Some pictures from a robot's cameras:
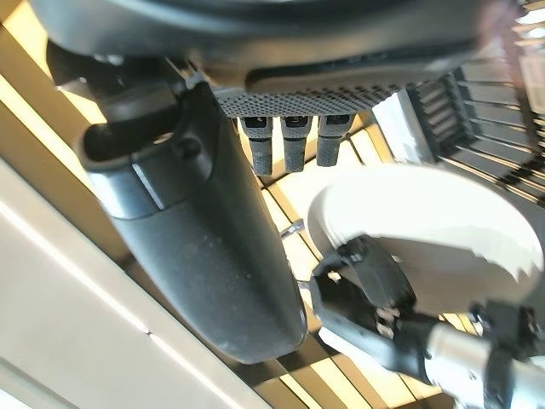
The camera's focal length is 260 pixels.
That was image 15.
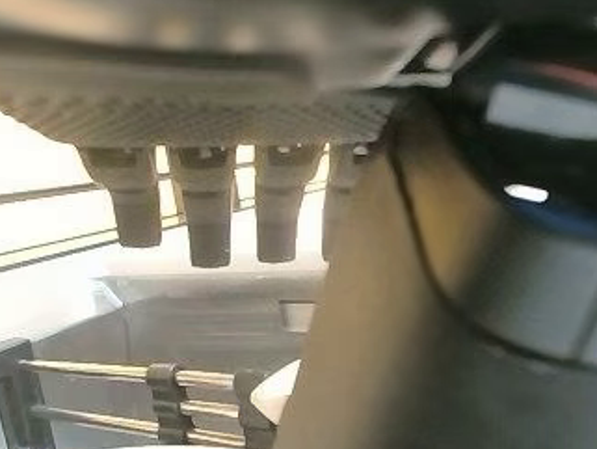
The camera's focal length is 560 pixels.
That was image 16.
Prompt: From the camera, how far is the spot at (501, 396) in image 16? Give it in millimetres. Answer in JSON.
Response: {"answer_mm": 55}

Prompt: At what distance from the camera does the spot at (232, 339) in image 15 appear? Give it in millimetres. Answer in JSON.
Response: {"answer_mm": 80}

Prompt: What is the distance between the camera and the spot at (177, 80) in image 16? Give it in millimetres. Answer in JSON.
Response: {"answer_mm": 64}

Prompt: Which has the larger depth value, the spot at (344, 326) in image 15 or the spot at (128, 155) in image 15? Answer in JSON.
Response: {"answer": "spot at (344, 326) in image 15"}

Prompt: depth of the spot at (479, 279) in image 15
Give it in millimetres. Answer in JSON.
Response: {"answer_mm": 269}

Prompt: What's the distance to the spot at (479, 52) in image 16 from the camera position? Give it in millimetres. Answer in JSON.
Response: {"answer_mm": 59}

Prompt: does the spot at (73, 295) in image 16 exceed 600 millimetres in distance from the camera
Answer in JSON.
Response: {"answer": false}

